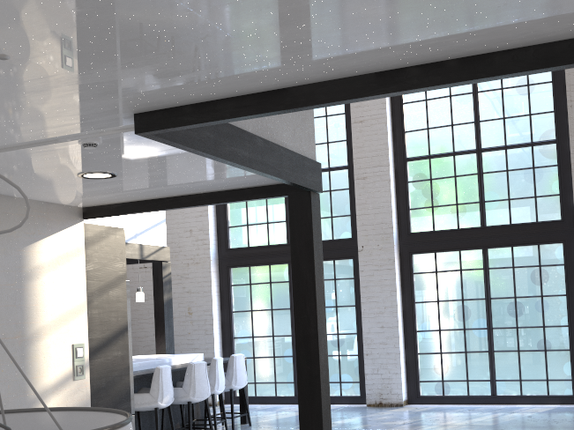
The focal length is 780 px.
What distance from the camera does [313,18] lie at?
2.29 metres

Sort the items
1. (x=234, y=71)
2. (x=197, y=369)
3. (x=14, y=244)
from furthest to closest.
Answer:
(x=197, y=369)
(x=14, y=244)
(x=234, y=71)

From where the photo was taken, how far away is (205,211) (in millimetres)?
12611

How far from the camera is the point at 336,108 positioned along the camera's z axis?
1223 centimetres

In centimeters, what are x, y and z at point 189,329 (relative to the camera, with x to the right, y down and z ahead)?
(-158, 185, 1253)

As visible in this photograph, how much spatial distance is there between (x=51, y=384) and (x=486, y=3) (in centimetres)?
407

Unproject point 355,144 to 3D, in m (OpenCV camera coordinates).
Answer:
(1.02, -1.04, 11.71)

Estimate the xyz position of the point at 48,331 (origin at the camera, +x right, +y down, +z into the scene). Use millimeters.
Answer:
(-1621, 792, 5258)

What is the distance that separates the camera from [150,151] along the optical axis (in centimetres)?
396

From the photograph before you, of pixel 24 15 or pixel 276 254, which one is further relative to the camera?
pixel 276 254

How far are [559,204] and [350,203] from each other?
3.00 meters

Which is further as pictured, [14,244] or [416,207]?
[416,207]

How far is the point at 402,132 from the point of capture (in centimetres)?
1171

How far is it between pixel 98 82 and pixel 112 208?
9.70ft

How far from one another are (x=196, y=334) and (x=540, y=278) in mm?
5355

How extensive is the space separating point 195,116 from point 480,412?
8068 millimetres

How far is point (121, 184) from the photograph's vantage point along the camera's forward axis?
4867mm

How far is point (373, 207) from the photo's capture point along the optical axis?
37.8 feet

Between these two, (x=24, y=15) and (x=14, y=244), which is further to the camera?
(x=14, y=244)

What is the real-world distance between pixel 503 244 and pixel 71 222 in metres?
7.06

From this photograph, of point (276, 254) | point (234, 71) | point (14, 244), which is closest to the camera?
point (234, 71)

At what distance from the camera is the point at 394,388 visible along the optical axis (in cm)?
1112

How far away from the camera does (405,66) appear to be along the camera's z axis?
9.12 feet
